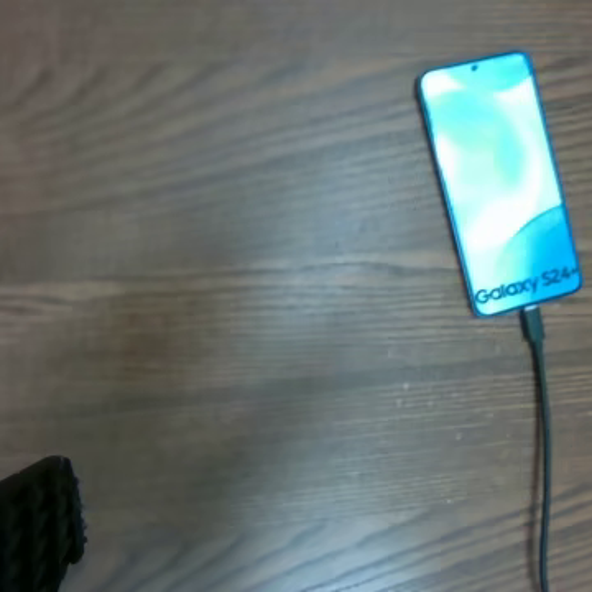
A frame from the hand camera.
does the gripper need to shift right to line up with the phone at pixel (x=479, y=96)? Yes
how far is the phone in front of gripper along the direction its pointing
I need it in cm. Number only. 28.2
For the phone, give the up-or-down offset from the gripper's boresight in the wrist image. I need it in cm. 3.9 up
